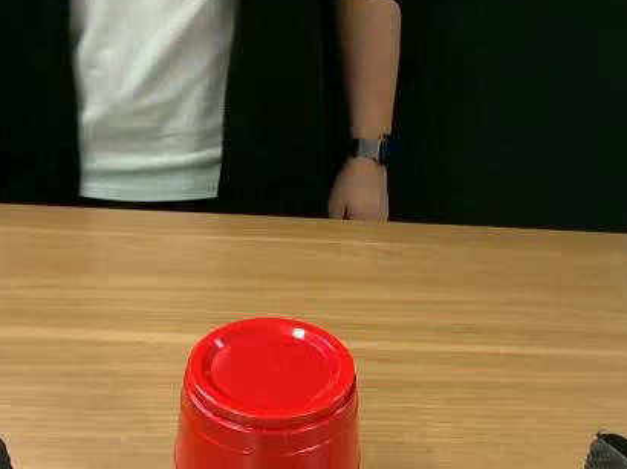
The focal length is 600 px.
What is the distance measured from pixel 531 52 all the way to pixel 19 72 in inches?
28.83

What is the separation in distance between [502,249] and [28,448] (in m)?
0.458

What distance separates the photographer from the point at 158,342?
1.366 ft

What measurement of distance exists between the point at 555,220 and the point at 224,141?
0.673 metres

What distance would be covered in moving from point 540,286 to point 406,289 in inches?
4.92

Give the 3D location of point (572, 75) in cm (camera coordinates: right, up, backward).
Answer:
(41.6, 25.5, -96.8)

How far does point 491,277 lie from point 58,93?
1.554 feet

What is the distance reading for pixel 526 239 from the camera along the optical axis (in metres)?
0.628

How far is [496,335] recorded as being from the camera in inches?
17.94

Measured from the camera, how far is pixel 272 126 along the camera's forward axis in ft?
2.109

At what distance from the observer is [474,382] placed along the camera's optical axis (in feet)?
1.310

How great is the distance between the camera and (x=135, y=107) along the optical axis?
2.045ft

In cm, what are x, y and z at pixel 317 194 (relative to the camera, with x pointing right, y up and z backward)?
(0.4, 4.5, -68.5)

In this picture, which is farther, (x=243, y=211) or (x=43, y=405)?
(x=243, y=211)

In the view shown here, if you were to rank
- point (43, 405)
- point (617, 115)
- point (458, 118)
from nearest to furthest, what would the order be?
point (43, 405), point (458, 118), point (617, 115)

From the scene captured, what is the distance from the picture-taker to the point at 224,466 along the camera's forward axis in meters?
0.183

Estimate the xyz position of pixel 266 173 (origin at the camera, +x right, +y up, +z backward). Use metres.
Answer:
(-0.052, 0.068, -0.662)

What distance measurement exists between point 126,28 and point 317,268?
31.4 centimetres

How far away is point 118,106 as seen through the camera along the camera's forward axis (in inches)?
24.45

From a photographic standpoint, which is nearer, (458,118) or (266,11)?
(266,11)

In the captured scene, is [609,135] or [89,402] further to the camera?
[609,135]

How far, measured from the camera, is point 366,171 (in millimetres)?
671

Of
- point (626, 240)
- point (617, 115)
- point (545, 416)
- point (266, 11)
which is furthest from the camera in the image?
point (617, 115)
